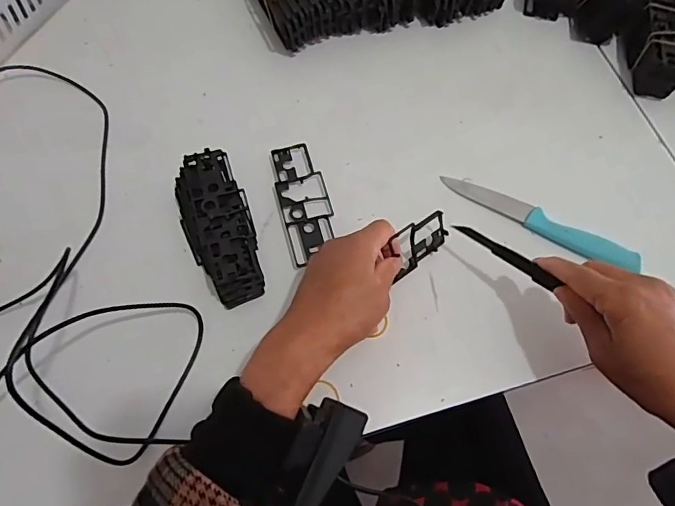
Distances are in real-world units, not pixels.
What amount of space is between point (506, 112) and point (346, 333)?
328 mm

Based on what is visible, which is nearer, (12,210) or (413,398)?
(413,398)

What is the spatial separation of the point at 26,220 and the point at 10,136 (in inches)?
3.66

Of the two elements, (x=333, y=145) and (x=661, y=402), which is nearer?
(x=661, y=402)

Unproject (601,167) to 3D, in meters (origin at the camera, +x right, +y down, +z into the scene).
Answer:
(0.263, -0.086, 0.489)

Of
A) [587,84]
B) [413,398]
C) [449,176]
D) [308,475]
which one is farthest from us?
[587,84]

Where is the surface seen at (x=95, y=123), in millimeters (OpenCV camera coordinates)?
(-235, -126, 477)

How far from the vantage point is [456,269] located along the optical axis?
1.405ft

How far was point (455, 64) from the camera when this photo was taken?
531 millimetres

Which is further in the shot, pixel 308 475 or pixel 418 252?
pixel 418 252

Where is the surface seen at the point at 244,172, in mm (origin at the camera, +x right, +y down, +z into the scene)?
(-86, -75, 453)

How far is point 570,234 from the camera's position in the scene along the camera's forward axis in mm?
433

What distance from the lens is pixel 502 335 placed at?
0.408m

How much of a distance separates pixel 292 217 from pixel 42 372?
23.2 centimetres

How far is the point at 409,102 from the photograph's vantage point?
51.2cm

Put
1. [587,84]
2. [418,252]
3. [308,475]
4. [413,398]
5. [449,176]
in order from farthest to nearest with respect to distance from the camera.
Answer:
1. [587,84]
2. [449,176]
3. [418,252]
4. [413,398]
5. [308,475]

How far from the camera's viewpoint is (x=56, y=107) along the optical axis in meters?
0.479

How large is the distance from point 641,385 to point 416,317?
0.532 ft

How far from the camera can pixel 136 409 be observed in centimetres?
42.1

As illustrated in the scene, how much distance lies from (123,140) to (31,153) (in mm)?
83

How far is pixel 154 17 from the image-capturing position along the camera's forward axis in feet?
1.796

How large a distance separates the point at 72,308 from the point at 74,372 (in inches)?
2.05

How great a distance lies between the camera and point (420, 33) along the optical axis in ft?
1.789
